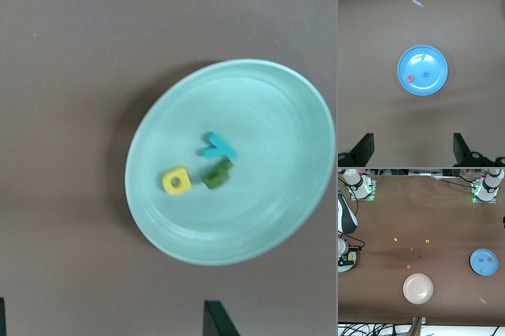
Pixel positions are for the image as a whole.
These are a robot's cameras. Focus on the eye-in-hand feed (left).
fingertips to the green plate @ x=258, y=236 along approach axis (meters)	0.19
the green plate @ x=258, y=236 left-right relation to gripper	right
